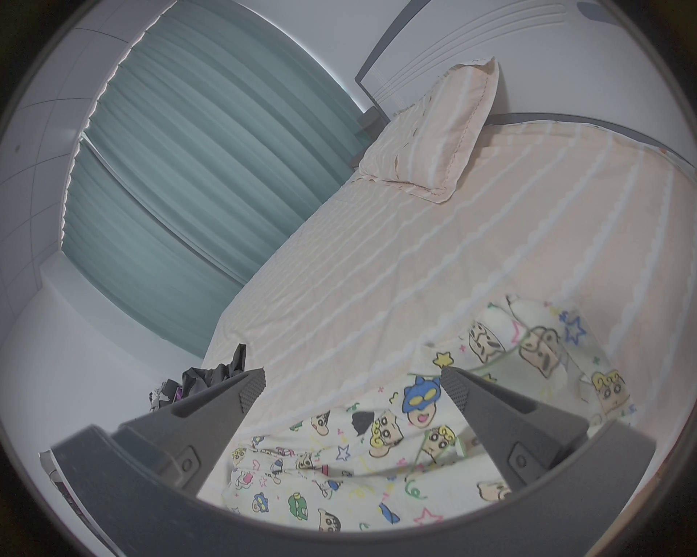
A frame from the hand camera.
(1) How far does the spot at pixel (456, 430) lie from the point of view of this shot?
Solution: Approx. 130 millimeters
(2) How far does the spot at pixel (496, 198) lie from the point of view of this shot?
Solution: Approx. 263 millimeters
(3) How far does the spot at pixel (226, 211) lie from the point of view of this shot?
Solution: Approx. 1298 millimeters
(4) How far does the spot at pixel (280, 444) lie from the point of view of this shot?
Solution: Approx. 253 millimeters
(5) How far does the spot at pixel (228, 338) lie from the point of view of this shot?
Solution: Approx. 857 millimeters
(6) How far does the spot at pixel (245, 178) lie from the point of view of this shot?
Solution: Approx. 1208 millimeters
